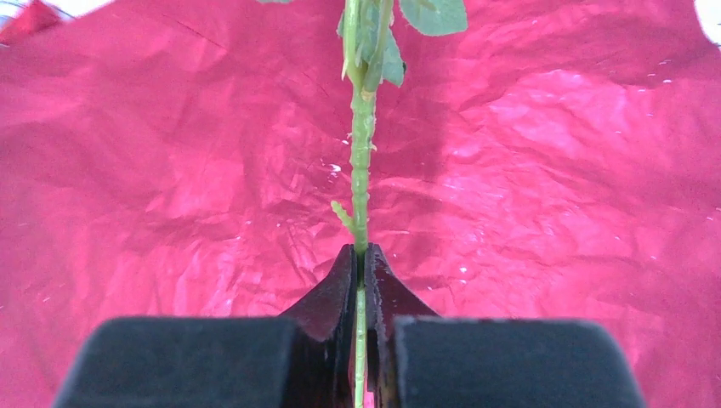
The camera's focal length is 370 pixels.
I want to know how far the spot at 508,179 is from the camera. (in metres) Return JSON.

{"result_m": 0.220}

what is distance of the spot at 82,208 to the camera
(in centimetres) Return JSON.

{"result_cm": 24.5}

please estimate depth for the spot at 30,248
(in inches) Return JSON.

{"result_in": 9.8}

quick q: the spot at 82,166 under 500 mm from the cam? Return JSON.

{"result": true}

